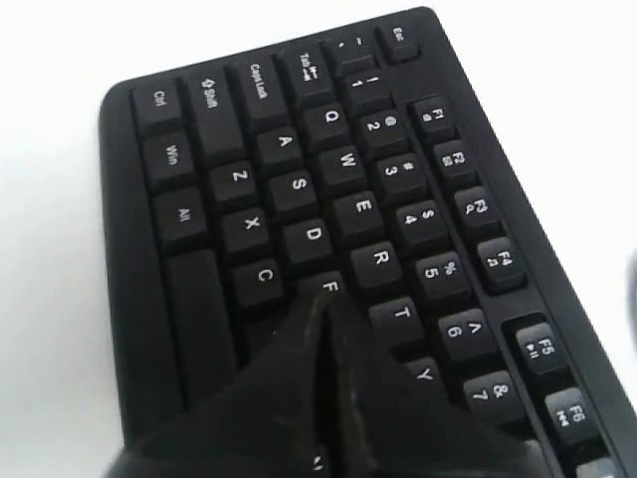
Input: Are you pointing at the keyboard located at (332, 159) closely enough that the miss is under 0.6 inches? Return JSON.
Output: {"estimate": false}
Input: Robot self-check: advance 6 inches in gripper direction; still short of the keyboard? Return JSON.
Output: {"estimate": false}
